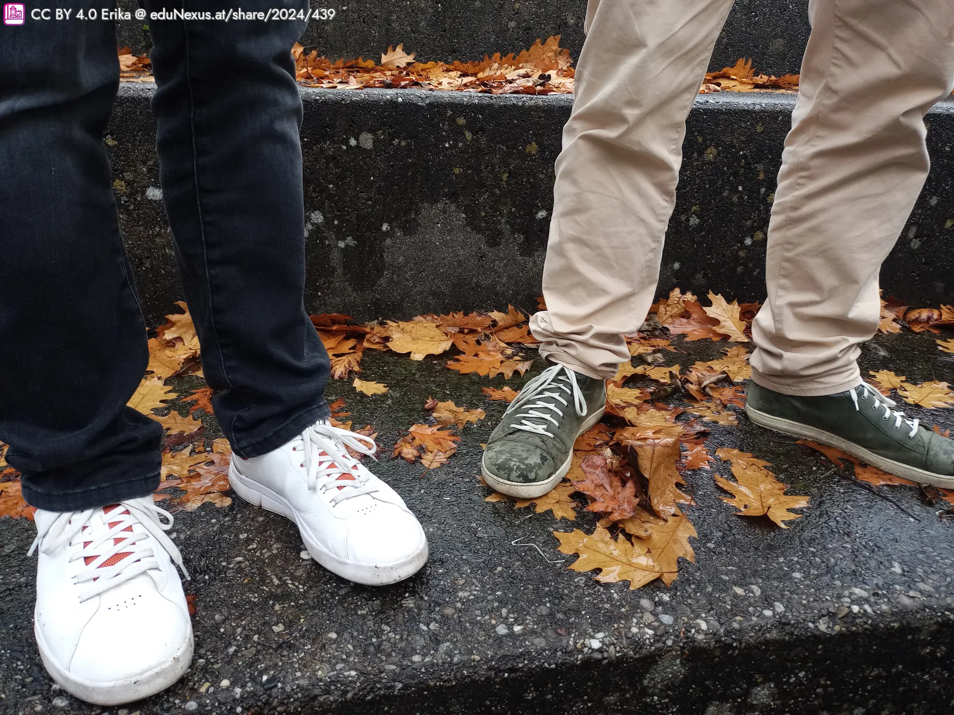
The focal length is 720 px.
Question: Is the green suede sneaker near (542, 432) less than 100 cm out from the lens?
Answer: yes

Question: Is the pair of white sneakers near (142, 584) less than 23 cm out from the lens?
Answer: no

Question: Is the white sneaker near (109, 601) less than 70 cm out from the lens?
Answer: yes

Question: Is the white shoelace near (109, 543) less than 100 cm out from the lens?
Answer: yes

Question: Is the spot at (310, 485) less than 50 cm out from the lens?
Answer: no

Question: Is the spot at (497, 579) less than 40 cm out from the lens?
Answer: no

